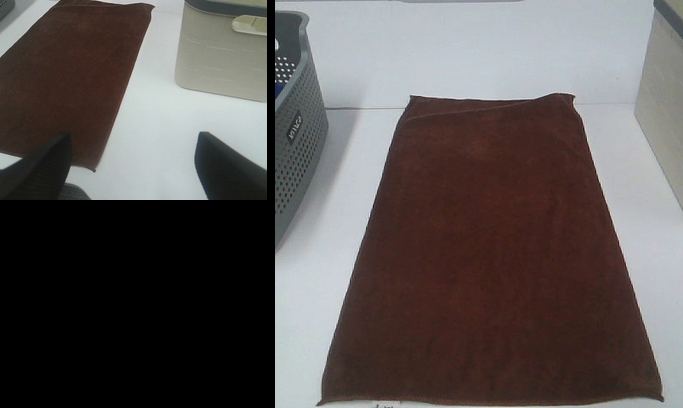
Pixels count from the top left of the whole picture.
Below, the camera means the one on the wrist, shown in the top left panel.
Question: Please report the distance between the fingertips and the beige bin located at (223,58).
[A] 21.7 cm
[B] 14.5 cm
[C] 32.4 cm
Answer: [C] 32.4 cm

